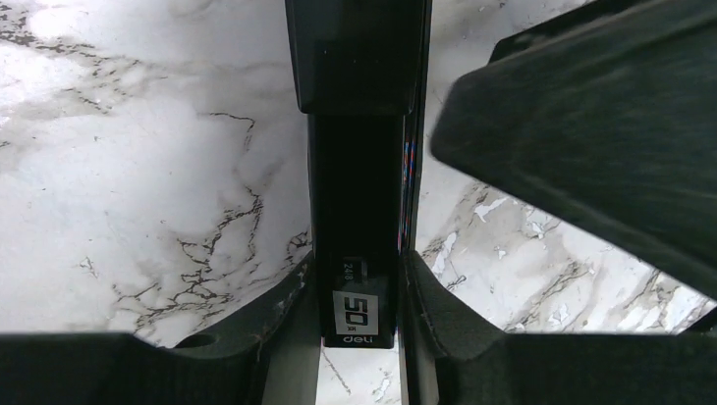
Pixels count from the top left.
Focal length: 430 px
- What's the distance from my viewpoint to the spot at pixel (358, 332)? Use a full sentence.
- Measured from the camera, the spot at pixel (358, 332) is 13.1 cm away.
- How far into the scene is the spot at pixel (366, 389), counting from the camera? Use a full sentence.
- The distance between the lens and the spot at pixel (366, 389) is 19.5 cm.
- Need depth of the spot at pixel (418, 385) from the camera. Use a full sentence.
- The depth of the spot at pixel (418, 385) is 8.3 cm.
